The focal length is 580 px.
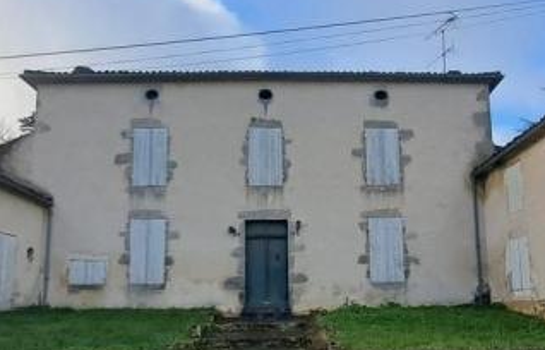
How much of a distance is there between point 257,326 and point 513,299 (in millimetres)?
5287

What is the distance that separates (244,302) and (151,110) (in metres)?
5.08

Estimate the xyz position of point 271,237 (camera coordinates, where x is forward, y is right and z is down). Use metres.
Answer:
(13.43, 0.01, 1.49)

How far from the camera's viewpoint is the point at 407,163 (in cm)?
1356

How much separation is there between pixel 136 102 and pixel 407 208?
692 centimetres

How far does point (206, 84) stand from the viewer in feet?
46.7

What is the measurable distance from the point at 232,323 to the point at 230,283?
6.58 ft

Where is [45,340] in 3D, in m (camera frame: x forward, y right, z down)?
(8.88, -3.42, 2.53)

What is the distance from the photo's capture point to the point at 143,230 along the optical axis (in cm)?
1348

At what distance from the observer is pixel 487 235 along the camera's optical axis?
12.9 metres

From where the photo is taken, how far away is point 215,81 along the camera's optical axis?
14186mm

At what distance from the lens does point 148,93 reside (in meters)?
14.3

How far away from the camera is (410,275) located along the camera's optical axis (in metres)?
13.0

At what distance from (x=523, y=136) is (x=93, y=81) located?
9.79 metres

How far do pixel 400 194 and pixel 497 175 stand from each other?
2244 millimetres

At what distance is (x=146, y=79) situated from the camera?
14302mm

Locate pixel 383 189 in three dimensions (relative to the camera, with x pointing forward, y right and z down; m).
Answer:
(13.44, 2.64, 0.37)

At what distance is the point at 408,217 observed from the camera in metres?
13.2
